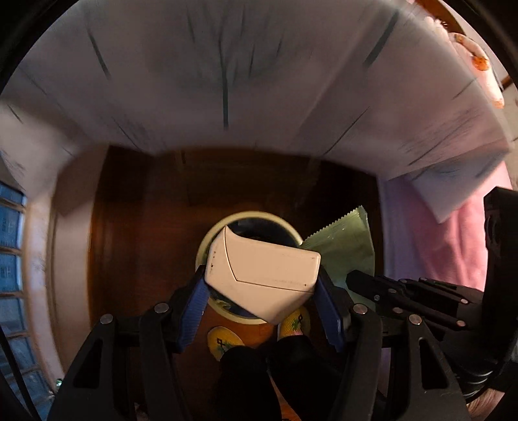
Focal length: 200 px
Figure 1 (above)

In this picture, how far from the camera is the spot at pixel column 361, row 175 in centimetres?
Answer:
approximately 56.2 cm
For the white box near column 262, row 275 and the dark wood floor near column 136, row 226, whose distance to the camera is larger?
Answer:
the dark wood floor
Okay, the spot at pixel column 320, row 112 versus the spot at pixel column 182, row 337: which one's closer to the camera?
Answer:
the spot at pixel column 182, row 337
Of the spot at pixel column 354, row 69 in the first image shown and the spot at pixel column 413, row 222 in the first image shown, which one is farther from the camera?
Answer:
the spot at pixel column 413, row 222 in the first image shown
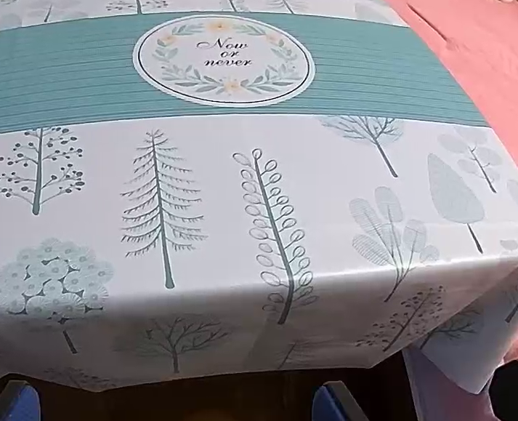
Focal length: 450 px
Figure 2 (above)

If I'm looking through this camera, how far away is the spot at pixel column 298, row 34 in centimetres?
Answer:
approximately 53.9 cm
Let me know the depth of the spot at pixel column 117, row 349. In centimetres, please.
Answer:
approximately 33.1 cm
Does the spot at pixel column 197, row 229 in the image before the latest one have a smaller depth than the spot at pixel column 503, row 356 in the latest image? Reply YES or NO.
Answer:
NO
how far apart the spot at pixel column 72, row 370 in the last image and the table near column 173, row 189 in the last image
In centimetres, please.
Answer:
approximately 18.5 cm
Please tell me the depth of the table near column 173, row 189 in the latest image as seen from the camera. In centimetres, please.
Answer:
approximately 34.7 cm
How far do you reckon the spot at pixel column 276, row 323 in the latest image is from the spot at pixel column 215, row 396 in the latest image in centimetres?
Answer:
approximately 60.2 cm
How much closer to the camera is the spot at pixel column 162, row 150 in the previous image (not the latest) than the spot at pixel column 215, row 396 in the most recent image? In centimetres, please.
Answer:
67.6 cm
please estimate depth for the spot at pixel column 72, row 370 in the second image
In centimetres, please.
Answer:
approximately 35.3 cm
